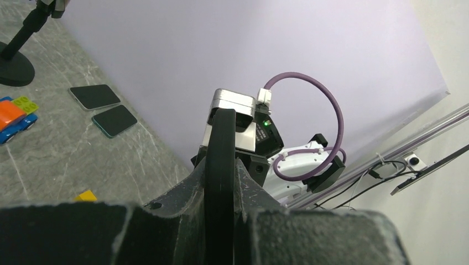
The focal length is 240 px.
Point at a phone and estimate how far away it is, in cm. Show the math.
Pixel: (116, 120)
Edges: (108, 109), (122, 132)
Size in the image = sqrt((122 - 108)^2 + (132 - 109)^2) = 27 px
Real size: about 7.5 cm
Depth = focal length * real size / size in the image = 240 * 7.5 / 27 = 66.7 cm
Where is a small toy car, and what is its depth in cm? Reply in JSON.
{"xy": [18, 118], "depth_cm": 38.9}
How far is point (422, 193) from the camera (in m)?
0.995
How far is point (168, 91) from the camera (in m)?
0.791
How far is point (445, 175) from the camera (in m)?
0.958
